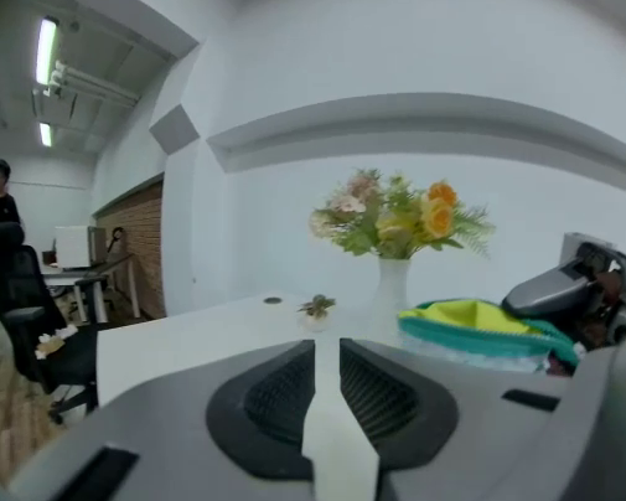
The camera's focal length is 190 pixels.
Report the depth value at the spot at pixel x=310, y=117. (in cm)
The spot at pixel x=310, y=117 sits about 64.9 centimetres away.
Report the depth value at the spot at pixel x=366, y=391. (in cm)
The spot at pixel x=366, y=391 sits about 7.5 centimetres away.
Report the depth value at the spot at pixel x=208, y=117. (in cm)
The spot at pixel x=208, y=117 sits about 81.7 centimetres away.
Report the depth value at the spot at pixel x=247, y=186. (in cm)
The spot at pixel x=247, y=186 sits about 91.8 centimetres away.
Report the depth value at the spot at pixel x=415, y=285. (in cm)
The spot at pixel x=415, y=285 sits about 59.7 centimetres away.
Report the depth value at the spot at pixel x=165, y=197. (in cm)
The spot at pixel x=165, y=197 sits about 98.8 centimetres away.
